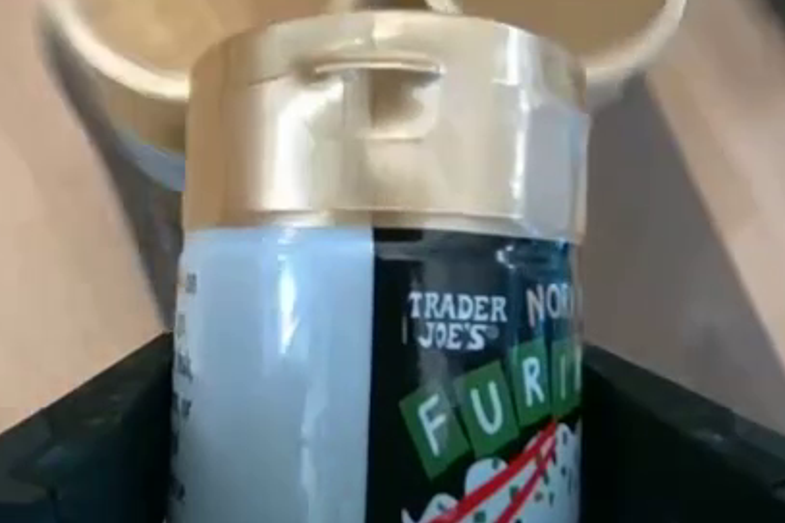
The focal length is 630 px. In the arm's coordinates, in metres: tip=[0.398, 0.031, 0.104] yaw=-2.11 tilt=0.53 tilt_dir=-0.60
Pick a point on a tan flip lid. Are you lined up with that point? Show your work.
Tan flip lid: pixel (390, 155)
Where the gripper would land: (367, 361)
Offset right in the picture: about -0.003 m
Offset up in the picture: about 0.023 m
Picture right, in the arm's axes = (cos(yaw), sin(yaw)) = (cos(-2.11), sin(-2.11)) = (-0.513, -0.858)
Picture up, in the arm's axes = (-sin(yaw), cos(yaw)) = (0.858, -0.513)
Move = offset right * picture right + offset up * picture up = -0.003 * (-0.513, -0.858) + 0.023 * (0.858, -0.513) = (0.021, -0.009) m
Target = tip + move = (0.398, 0.031) + (0.021, -0.009) = (0.419, 0.022) m
Distance to move = sqrt(0.021^2 + (-0.009)^2) = 0.023 m
Lined up (within 0.02 m)? 0.023 >= 0.02, so no
